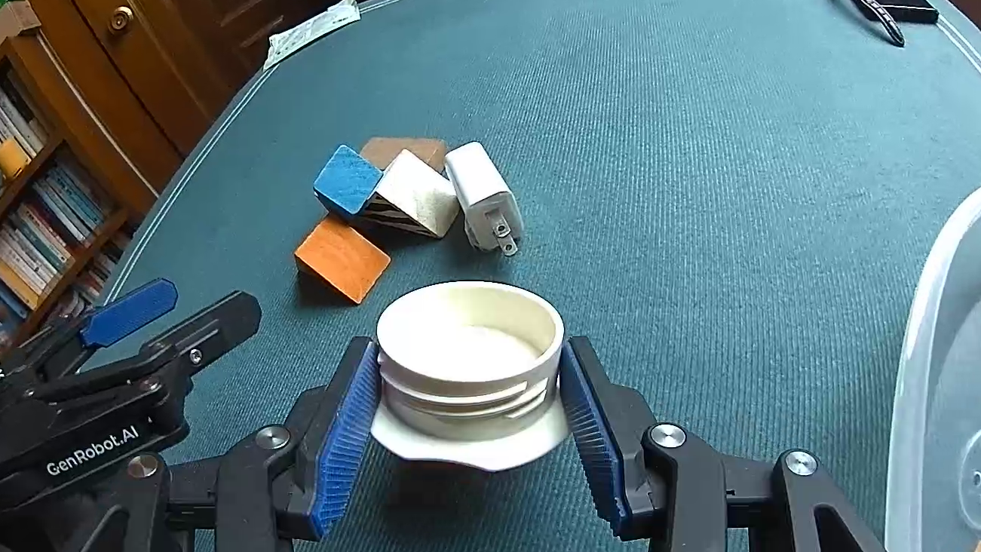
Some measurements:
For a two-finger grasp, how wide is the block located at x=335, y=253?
It measures about 41 millimeters.
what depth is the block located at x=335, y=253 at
224 millimeters, roughly.
